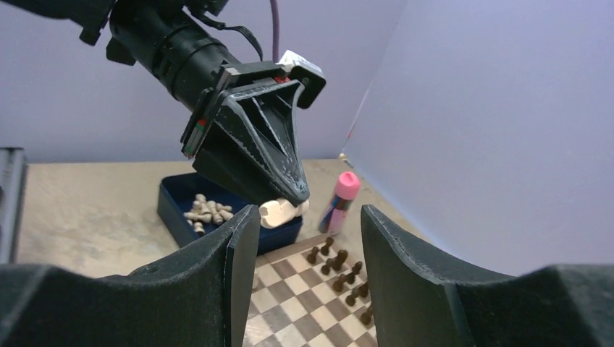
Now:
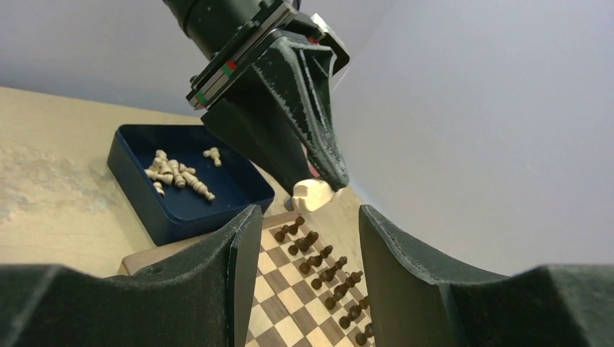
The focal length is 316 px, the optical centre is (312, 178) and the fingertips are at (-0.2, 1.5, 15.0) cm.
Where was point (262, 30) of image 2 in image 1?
[217, 92]
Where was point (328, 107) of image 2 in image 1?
[292, 135]
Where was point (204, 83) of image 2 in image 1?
[188, 139]
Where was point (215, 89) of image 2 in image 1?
[195, 142]
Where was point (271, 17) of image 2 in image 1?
[220, 82]
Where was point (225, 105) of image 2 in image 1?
[205, 153]
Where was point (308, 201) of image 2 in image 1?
[269, 219]
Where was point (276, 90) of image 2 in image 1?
[234, 135]
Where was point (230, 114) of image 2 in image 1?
[210, 159]
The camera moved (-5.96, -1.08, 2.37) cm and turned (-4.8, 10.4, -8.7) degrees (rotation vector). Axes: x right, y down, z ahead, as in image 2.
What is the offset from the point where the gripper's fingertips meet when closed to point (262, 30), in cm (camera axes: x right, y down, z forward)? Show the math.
Same point in image 1: (217, 92)
Lens distortion: small
Without the rotation = (217, 92) rotated by (4.8, -10.4, 8.7) degrees = (165, 36)
Disparity in x = 165 − 262 = -97 px
Pixels from centre = 165 − 312 = -147 px
Depth = (focal length × move right − pixels from centre × move ahead) ÷ disparity = (316 × (-5.96) − (-147) × 2.37) ÷ (-97) = (-1883.36 − (-348.39)) ÷ (-97) = -1534.97 ÷ (-97) = 15.8 cm
Right of the camera = (x − centre x) × depth ÷ focal length = (262 − 312) × 15.8 ÷ 316 = -2.5 cm
Down from the camera = (y − centre y) × depth ÷ focal length = (30 − 178) × 15.8 ÷ 316 = -7.4 cm
Offset = (right, down, depth) − fingertips = (-2.5, -7.4, 15.8) − (-0.2, 1.5, 15.0) = (-2.3, -8.9, 0.8) cm
Would closing now pinch that exact spot? no
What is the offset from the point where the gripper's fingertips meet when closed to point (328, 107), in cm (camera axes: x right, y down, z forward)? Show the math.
Same point in image 1: (292, 135)
Lens distortion: small
Without the rotation = (292, 135) rotated by (4.8, -10.4, 8.7) degrees = (242, 99)
Disparity in x = 242 − 328 = -86 px
Pixels from centre = 242 − 312 = -70 px
Depth = (focal length × move right − pixels from centre × move ahead) ÷ disparity = (316 × (-5.96) − (-70) × 2.37) ÷ (-86) = (-1883.36 − (-165.9)) ÷ (-86) = -1717.46 ÷ (-86) = 20.0 cm
Right of the camera = (x − centre x) × depth ÷ focal length = (328 − 312) × 20.0 ÷ 316 = 1.0 cm
Down from the camera = (y − centre y) × depth ÷ focal length = (107 − 178) × 20.0 ÷ 316 = -4.5 cm
Offset = (right, down, depth) − fingertips = (1.0, -4.5, 20.0) − (-0.2, 1.5, 15.0) = (1.2, -6.0, 5.0) cm
Would closing now pinch that exact spot? no
